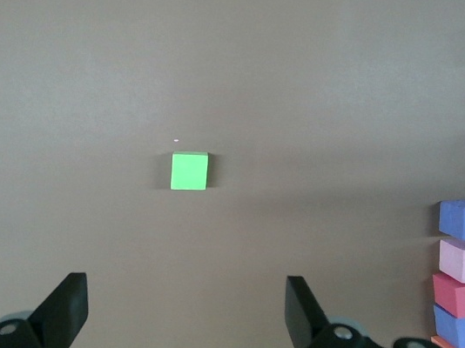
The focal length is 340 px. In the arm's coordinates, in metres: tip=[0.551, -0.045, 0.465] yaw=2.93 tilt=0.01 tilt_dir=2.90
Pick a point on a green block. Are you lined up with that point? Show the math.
Green block: pixel (189, 175)
Going straight down, the gripper lands at: (199, 181)
Error right in the picture ≈ -0.017 m
Error up in the picture ≈ 0.011 m
Picture right, in the arm's axes = (cos(yaw), sin(yaw)) = (cos(2.93), sin(2.93)) = (-0.978, 0.210)
Picture up, in the arm's axes = (-sin(yaw), cos(yaw)) = (-0.210, -0.978)
Move = error right × picture right + error up × picture up = -0.017 × (-0.978, 0.210) + 0.011 × (-0.210, -0.978) = (0.014, -0.014) m
Target = tip + move = (0.551, -0.045) + (0.014, -0.014) = (0.565, -0.059) m
Distance to move = √(0.014² + (-0.014)²) = 0.01980 m
Lined up (within 0.02 m)? 0.01980 < 0.02, so yes
